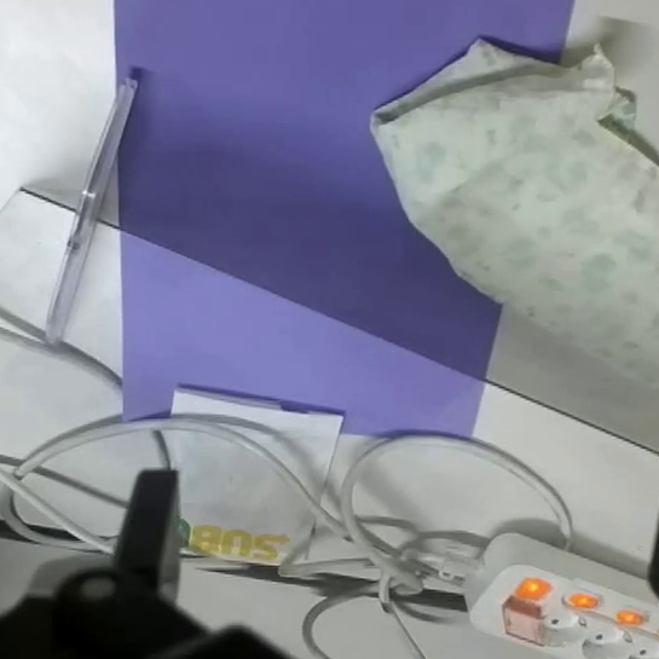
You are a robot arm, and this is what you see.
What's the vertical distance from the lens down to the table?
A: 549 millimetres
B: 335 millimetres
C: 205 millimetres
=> A
